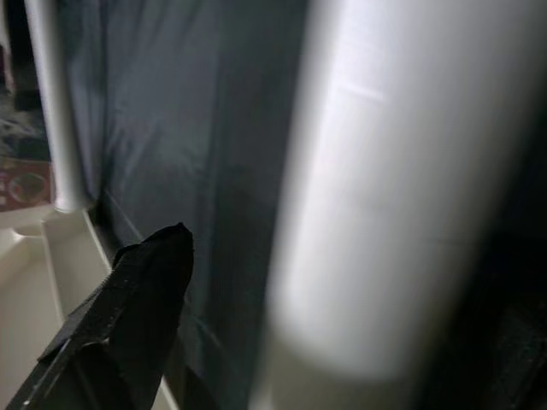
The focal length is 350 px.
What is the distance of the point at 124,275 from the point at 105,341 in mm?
15

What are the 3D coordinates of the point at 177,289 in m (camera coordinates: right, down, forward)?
(-0.024, 0.022, 0.089)

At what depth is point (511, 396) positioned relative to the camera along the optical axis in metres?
0.06

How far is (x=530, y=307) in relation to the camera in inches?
2.54

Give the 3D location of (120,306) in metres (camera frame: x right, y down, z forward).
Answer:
(-0.028, 0.019, 0.064)

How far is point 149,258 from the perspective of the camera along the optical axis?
2.99 inches

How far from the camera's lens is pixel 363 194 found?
0.06 meters

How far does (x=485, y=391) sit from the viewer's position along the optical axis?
69 mm

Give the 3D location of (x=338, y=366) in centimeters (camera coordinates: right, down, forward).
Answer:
(1.3, 3.3, 6.9)

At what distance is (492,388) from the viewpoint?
0.222 feet

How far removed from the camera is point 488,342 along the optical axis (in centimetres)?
7.0

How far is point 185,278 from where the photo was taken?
0.10 m

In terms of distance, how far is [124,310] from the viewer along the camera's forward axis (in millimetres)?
64
